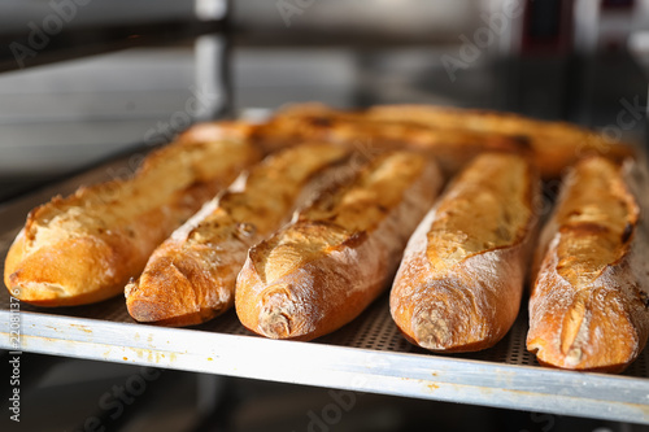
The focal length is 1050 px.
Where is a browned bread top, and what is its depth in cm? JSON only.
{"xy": [117, 225], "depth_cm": 83.0}
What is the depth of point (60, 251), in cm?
79.5
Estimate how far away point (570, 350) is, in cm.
71.2
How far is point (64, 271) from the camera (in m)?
0.785
